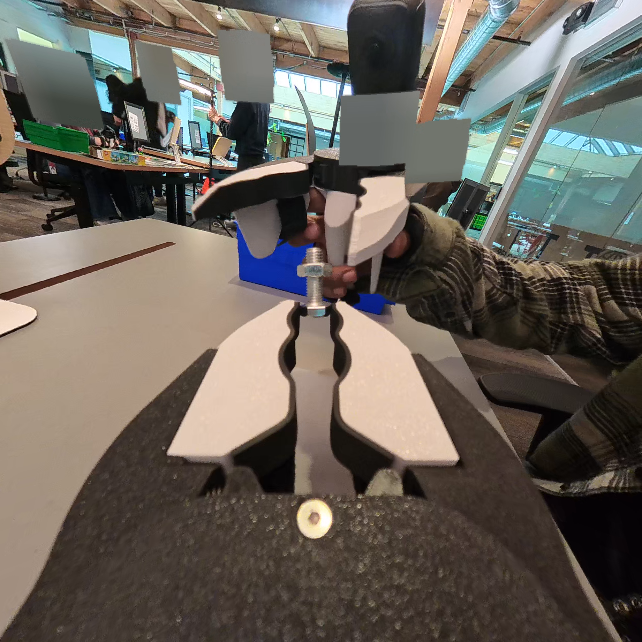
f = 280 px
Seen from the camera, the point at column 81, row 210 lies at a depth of 2.05 meters.
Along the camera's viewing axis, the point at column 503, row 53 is 4.37 meters out.
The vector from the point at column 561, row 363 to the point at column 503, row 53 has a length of 4.95 meters.
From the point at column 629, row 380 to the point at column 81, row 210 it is 2.86 meters.
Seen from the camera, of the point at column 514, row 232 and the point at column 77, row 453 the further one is the point at column 514, row 232.
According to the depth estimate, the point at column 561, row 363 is 2.22 meters from the camera.
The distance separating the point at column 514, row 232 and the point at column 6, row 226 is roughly 5.32 meters.
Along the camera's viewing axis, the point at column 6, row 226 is 2.34 meters out.
